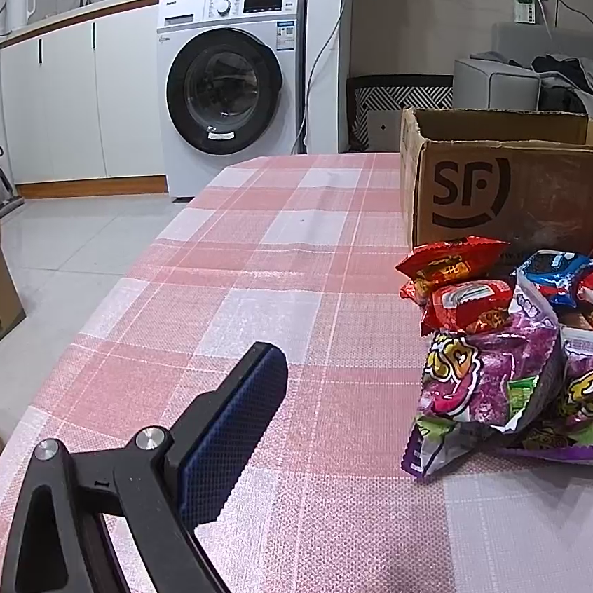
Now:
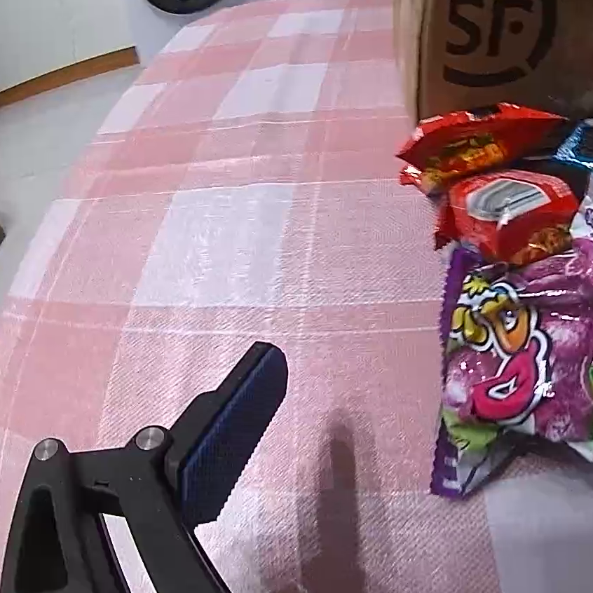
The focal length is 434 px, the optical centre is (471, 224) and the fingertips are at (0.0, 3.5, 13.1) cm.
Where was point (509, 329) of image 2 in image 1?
[460, 363]
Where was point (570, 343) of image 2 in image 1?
[495, 365]
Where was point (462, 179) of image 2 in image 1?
[440, 287]
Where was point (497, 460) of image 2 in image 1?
[451, 454]
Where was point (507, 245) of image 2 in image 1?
[462, 318]
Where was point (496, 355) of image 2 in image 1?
[453, 381]
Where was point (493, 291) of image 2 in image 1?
[451, 338]
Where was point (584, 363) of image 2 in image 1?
[504, 378]
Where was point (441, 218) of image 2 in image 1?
[426, 314]
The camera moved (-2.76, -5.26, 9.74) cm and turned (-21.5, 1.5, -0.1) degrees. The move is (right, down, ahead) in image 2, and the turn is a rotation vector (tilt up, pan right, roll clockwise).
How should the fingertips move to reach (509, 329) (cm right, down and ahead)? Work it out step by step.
In image 1: (460, 363)
Lens distortion: small
Without the rotation = (460, 363) rotated by (21.5, -1.5, 0.1) degrees = (449, 196)
Disparity in y = 196 − 329 = -133 px
Pixels from centre = 196 − 224 = -28 px
Depth = (focal length × move down − pixels from centre × move ahead) / disparity = (434 × (-5.26) − (-28) × 9.74) / (-133) = (-2282.84 − (-272.72)) / (-133) = -2010.12 / (-133) = 15.1 cm
Right of the camera = (x − centre x) × depth / focal length = (509 − 471) × 15.1 / 434 = 1.3 cm
Down from the camera = (y − centre y) × depth / focal length = (329 − 224) × 15.1 / 434 = 3.7 cm
Offset = (right, down, depth) − fingertips = (1.3, 3.7, 15.1) − (0.0, 3.5, 13.1) = (1.3, 0.2, 2.0) cm
Between the fingers? no
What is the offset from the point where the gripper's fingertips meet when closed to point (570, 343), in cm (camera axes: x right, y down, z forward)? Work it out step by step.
In image 1: (495, 365)
Lens distortion: small
Without the rotation = (495, 365) rotated by (21.5, -1.5, 0.1) degrees = (483, 197)
Disparity in y = 197 − 343 = -146 px
Pixels from centre = 197 − 224 = -27 px
Depth = (focal length × move down − pixels from centre × move ahead) / disparity = (434 × (-5.26) − (-27) × 9.74) / (-146) = (-2282.84 − (-262.98)) / (-146) = -2019.86 / (-146) = 13.8 cm
Right of the camera ≈ 3.3 cm
Down from the camera ≈ 3.9 cm
Offset = (right, down, depth) − fingertips = (3.3, 3.9, 13.8) − (0.0, 3.5, 13.1) = (3.3, 0.4, 0.7) cm
Between the fingers? maybe
